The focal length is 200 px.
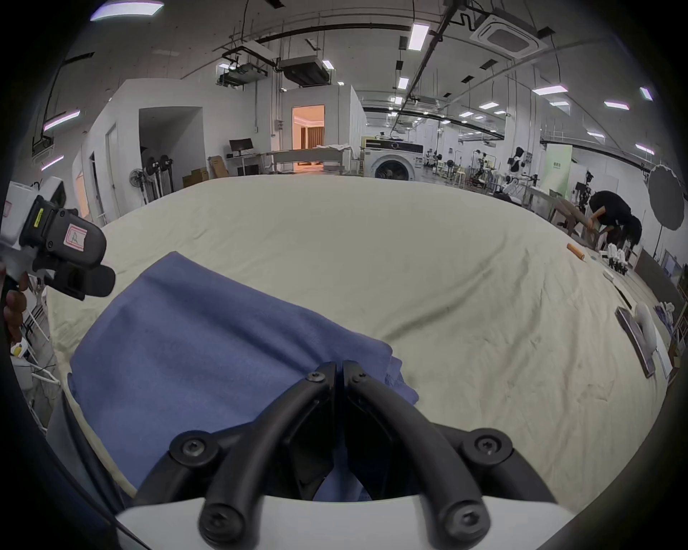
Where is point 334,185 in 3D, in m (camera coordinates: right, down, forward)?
(-0.035, -0.316, 0.672)

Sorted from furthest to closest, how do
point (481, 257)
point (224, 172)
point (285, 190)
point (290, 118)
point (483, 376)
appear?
point (290, 118)
point (224, 172)
point (285, 190)
point (481, 257)
point (483, 376)

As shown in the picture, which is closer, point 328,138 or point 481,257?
point 481,257

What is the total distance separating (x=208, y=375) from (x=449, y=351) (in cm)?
16.6

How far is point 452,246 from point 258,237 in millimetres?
301

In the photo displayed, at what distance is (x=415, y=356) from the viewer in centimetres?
13.8

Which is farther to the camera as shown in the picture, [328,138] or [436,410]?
[328,138]

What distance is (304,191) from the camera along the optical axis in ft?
1.90

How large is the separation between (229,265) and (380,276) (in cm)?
18.6

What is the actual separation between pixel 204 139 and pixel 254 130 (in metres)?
2.01

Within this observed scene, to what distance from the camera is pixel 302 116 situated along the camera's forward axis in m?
5.69

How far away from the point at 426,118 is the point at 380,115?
1745 mm

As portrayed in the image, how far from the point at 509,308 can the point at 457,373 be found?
0.12m

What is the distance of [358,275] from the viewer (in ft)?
0.72

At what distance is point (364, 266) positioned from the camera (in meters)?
0.23

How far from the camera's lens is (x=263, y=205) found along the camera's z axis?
0.45 m

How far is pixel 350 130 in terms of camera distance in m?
5.65

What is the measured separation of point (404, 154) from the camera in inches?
68.32

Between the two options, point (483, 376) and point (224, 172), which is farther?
point (224, 172)

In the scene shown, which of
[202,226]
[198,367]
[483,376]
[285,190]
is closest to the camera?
[198,367]

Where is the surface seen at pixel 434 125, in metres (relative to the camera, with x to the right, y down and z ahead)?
(3.316, -5.562, 5.711)

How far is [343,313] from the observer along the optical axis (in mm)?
173

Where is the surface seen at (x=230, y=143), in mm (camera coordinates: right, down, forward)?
(-3150, -3680, 4301)
